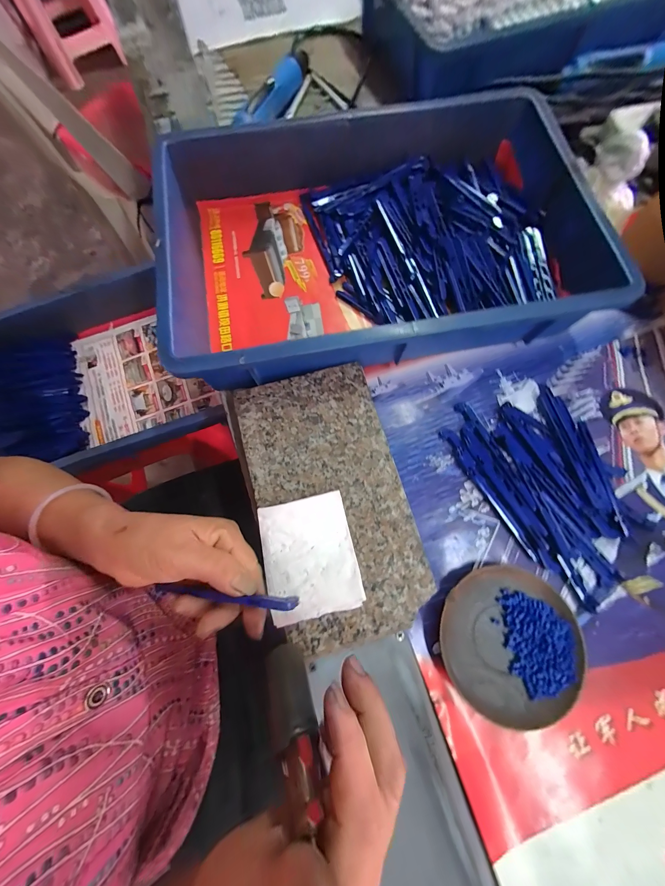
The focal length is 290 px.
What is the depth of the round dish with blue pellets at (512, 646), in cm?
24.3
